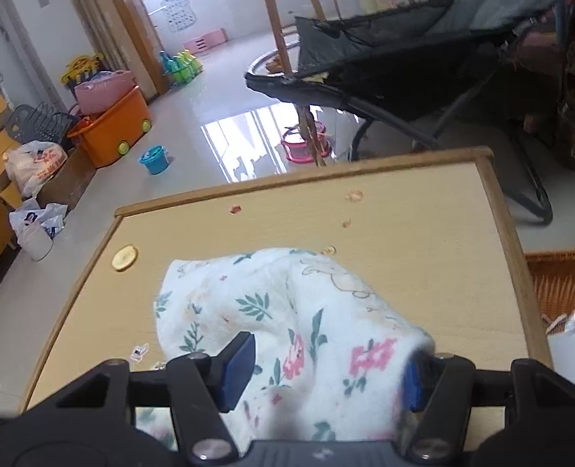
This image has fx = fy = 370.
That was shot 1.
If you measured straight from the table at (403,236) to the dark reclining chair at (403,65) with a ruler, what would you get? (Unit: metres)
0.45 m.
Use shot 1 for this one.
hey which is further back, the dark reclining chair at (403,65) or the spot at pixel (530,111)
The spot at pixel (530,111).
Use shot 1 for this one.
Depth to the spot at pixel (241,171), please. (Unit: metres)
1.43 m.
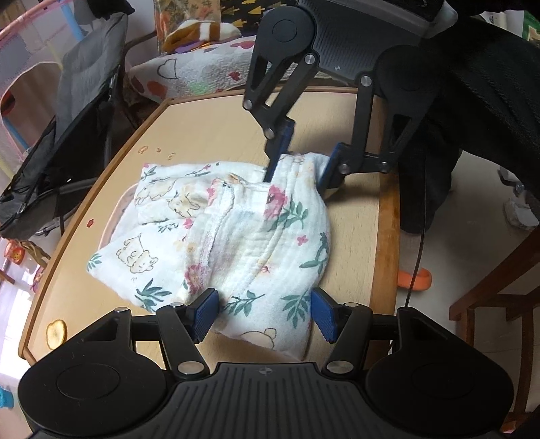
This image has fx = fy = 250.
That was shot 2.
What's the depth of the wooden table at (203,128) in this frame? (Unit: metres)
0.31 m.
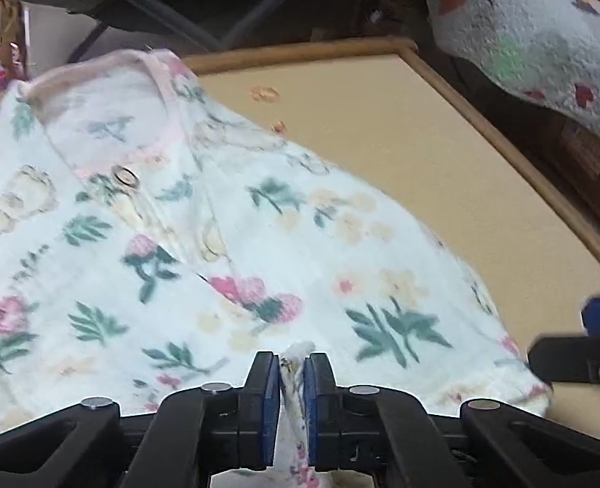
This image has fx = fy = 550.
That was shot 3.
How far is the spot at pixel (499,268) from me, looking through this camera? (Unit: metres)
0.27 m.
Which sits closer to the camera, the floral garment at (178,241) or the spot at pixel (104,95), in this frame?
The floral garment at (178,241).
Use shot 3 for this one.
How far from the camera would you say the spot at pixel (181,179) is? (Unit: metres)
0.25 m.
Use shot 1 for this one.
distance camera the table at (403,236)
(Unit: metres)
0.31 m.
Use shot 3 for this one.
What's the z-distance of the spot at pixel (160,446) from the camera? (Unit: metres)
0.08 m.
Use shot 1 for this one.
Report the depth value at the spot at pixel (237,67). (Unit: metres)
2.65 m.
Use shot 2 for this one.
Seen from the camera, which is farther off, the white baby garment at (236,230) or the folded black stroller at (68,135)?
The folded black stroller.
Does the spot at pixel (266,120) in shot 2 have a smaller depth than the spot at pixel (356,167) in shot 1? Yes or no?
Yes.
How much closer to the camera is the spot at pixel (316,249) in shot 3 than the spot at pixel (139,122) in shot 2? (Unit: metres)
0.82 m.
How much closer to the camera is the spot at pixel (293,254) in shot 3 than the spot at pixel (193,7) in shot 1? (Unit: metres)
3.34 m.
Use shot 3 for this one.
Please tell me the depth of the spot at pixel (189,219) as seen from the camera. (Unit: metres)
0.23 m.
